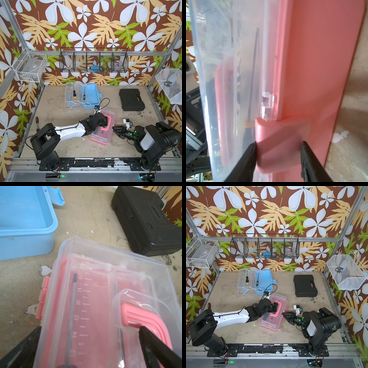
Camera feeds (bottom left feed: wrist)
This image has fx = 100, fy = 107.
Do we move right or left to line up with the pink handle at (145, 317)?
right

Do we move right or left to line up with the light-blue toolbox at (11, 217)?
left

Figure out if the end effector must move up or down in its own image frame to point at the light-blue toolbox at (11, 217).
up

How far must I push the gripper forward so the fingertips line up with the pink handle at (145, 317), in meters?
0.015

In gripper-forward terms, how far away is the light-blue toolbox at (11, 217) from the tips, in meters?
0.193

